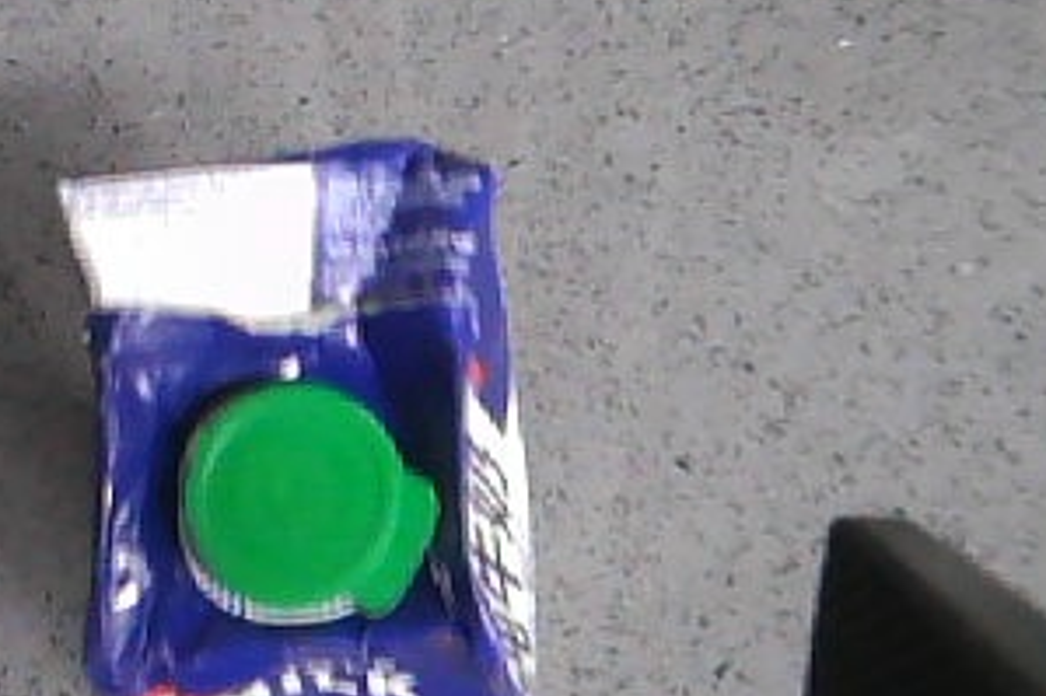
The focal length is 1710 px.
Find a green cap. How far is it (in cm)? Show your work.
Pixel: (309, 526)
Opposite edges: (183, 503), (435, 503)
Apparent size = 435 − 183 = 252 px
Real size ≈ 3.5 cm
Distance = focal length × real size ÷ apparent size = 1710 × 3.5 ÷ 252 = 23.8 cm
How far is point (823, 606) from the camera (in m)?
0.108
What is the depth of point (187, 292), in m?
0.246
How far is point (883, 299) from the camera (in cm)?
44.7
